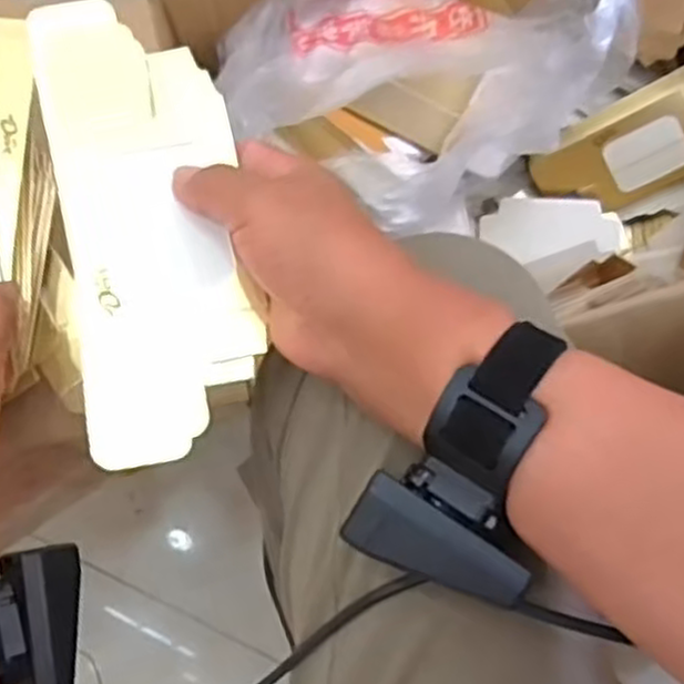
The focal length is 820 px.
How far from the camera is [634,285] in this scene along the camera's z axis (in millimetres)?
708

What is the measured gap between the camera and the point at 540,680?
0.334 meters

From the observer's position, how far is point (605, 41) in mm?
469

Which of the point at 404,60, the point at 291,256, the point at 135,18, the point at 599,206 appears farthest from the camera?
the point at 599,206

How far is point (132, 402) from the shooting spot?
14.46 inches

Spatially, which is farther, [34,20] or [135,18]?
[135,18]

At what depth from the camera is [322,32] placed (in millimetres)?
599

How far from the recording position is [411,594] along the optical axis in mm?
329

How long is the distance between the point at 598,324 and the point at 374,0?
0.974ft

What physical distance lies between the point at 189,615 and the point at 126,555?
81 mm

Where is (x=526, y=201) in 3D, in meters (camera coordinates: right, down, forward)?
(0.181, -0.139, 0.809)

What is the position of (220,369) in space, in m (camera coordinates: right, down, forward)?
(-0.055, 0.013, 0.375)

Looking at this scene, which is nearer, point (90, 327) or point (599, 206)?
point (90, 327)

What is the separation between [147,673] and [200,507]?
0.510ft

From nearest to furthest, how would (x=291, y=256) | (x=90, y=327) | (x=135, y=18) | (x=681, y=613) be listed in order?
1. (x=681, y=613)
2. (x=291, y=256)
3. (x=90, y=327)
4. (x=135, y=18)

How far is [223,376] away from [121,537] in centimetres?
46.9

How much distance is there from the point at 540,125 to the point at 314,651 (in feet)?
1.076

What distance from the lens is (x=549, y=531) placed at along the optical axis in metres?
0.291

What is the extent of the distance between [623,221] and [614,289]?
126 millimetres

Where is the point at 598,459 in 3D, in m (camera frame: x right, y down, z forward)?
(0.085, 0.039, 0.274)

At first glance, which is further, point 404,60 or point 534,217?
point 534,217

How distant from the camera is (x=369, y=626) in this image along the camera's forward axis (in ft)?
1.108

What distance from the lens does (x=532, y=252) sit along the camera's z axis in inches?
30.06
